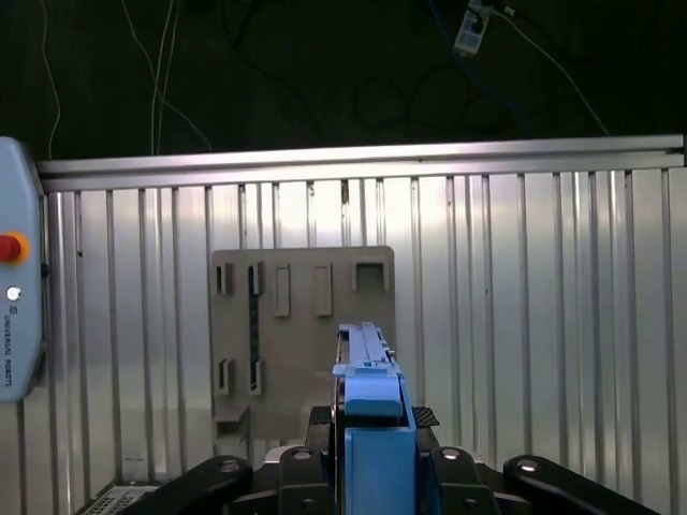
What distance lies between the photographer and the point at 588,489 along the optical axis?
0.099 metres

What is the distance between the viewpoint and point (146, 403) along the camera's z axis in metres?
0.500

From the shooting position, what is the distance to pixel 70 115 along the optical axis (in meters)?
1.370

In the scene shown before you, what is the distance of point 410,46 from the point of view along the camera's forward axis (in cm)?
129.9

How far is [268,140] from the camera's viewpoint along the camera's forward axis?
1.329 metres

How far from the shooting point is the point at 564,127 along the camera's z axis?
4.232 feet

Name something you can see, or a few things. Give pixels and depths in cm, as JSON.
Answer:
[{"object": "grey fixture plate", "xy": [302, 323], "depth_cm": 47.9}]

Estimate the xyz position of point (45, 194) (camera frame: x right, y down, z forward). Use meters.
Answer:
(-0.355, -0.083, 0.505)

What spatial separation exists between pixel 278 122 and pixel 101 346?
3.244 ft

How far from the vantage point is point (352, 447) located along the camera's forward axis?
0.125 m

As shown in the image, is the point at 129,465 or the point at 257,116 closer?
the point at 129,465

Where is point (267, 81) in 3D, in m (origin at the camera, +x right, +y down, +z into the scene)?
(-0.231, -0.572, 1.326)

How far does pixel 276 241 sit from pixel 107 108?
1202 mm

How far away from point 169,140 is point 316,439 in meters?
1.409

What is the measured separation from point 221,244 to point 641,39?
1.472m

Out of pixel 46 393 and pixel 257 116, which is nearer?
pixel 46 393

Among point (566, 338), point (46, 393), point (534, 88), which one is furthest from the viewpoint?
point (534, 88)

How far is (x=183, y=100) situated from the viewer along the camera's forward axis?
4.414 ft
